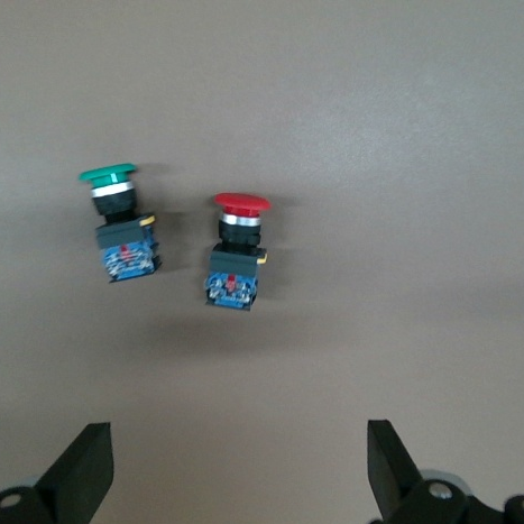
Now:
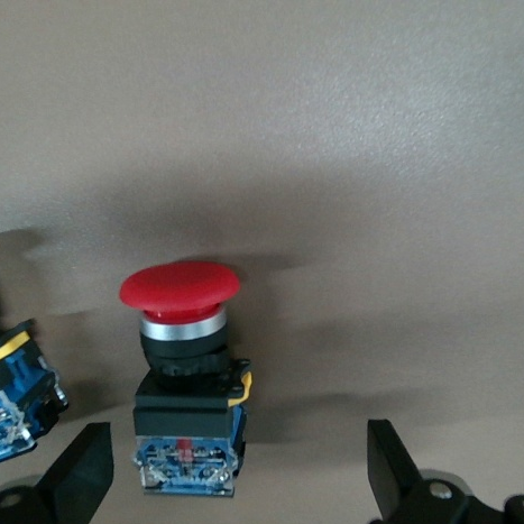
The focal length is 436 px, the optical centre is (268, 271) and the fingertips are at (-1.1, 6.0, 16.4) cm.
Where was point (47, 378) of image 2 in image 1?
[156, 244]
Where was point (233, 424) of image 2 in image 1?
[257, 273]
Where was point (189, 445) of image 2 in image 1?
[234, 279]
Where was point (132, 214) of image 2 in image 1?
[218, 166]
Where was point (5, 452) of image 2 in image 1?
[137, 273]
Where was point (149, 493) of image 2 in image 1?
[208, 303]
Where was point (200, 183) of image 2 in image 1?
[256, 155]
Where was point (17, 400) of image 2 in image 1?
[149, 246]
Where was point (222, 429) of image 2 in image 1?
[252, 273]
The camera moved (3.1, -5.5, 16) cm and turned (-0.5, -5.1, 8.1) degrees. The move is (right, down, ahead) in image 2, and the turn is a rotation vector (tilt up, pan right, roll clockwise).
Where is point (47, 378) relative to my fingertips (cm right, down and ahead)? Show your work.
In image 1: (156, 244)
Lens distortion: small
With the camera's turn undone = (156, 244) rotated by (0.5, 5.1, -8.1) degrees = (194, 254)
Parallax in x = 194 − 47 = 147 px
Pixels from centre = 194 − 268 = -74 px
Depth = (focal length × move right − pixels from centre × move ahead) / parallax = (436 × 3.1 − (-74) × 16) / 147 = (1351.6 − (-1184)) / 147 = 2535.6 / 147 = 17.2 cm
Right of the camera = (x − centre x) × depth / focal length = (47 − 268) × 17.2 / 436 = -8.7 cm
Down from the camera = (y − centre y) × depth / focal length = (378 − 271) × 17.2 / 436 = 4.2 cm
From the fingertips = (right, down, depth) − fingertips = (-8.7, 4.2, 17.2) − (-1.1, 6.0, 16.4) = (-7.6, -1.8, 0.8) cm
Between the fingers? no
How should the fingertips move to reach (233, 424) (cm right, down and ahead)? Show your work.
In image 1: (257, 273)
Lens distortion: small
With the camera's turn undone = (257, 273) rotated by (0.5, 5.1, -8.1) degrees = (296, 268)
Parallax in y = 268 − 424 = -156 px
Pixels from centre = 268 − 271 = -3 px
Depth = (focal length × move down − pixels from centre × move ahead) / parallax = (436 × (-5.5) − (-3) × 16) / (-156) = (-2398 − (-48)) / (-156) = -2350 / (-156) = 15.1 cm
Right of the camera = (x − centre x) × depth / focal length = (233 − 268) × 15.1 / 436 = -1.2 cm
Down from the camera = (y − centre y) × depth / focal length = (424 − 271) × 15.1 / 436 = 5.3 cm
From the fingertips = (right, down, depth) − fingertips = (-1.2, 5.3, 15.1) − (-1.1, 6.0, 16.4) = (-0.1, -0.7, -1.3) cm
Between the fingers? yes
